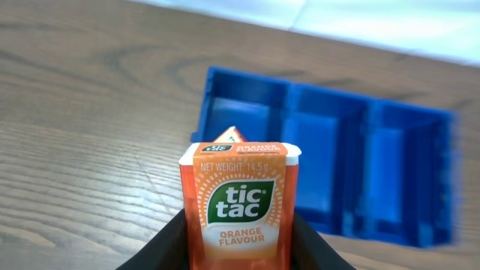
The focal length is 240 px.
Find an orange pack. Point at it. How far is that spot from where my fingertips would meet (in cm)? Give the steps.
Where the fingertips would meet: at (235, 225), depth ≈ 9.6 cm
Orange pack: at (238, 175), depth ≈ 6.8 cm
Forward = object depth − fingertip depth = 6.8 − 9.6 = -2.8 cm
Right of the fingertips ≈ 0.1 cm
Down from the fingertips ≈ -2.5 cm
Total distance = √(forward² + right² + down²) = √((-2.8)² + 0.1² + (-2.5)²) = 3.8 cm
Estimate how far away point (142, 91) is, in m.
0.34
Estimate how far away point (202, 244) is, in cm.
7.4
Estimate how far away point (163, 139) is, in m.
0.33
